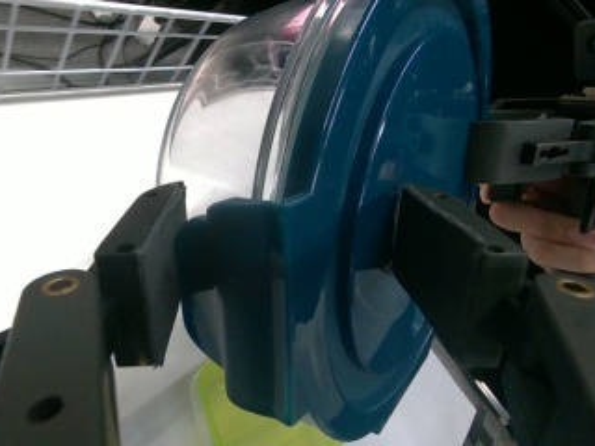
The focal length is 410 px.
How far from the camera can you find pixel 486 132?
15.7 cm

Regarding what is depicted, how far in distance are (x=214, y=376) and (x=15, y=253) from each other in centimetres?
19.3

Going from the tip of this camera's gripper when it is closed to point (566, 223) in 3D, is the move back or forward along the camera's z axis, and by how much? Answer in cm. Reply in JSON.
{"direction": "forward", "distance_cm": 11.1}

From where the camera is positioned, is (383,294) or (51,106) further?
(51,106)

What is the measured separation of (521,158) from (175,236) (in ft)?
0.447

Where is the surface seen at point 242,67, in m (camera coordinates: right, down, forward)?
(-0.016, -0.046, 0.118)

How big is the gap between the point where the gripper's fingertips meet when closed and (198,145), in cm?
3.8

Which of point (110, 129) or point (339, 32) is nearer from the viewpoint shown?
point (339, 32)

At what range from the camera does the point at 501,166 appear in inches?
6.24

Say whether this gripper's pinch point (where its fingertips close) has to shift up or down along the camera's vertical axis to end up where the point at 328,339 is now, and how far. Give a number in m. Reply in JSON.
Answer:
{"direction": "down", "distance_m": 0.033}

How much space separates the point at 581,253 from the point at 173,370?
0.317 metres

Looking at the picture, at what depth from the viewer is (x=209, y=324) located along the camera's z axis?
10.7 cm

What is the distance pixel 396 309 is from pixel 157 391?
0.927ft

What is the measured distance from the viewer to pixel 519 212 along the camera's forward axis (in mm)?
235

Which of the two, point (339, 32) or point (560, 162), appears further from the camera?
point (560, 162)

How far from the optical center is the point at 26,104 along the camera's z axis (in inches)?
15.04

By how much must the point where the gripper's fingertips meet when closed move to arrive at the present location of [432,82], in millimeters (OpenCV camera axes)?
(43, -37, 14)

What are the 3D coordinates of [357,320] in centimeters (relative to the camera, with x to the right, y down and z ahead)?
(1.6, 2.6, 11.1)

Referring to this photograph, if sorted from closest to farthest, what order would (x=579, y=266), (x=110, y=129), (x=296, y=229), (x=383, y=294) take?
1. (x=296, y=229)
2. (x=383, y=294)
3. (x=579, y=266)
4. (x=110, y=129)

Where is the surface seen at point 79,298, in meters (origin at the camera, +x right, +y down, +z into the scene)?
(-0.037, 0.013, 0.065)

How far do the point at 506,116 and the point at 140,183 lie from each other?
0.346 meters

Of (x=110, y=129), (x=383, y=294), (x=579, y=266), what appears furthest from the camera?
(x=110, y=129)

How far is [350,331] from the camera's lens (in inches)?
4.19

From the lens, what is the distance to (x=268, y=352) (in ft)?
0.288

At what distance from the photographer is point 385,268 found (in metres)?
0.121

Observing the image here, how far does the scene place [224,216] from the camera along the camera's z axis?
8.3cm
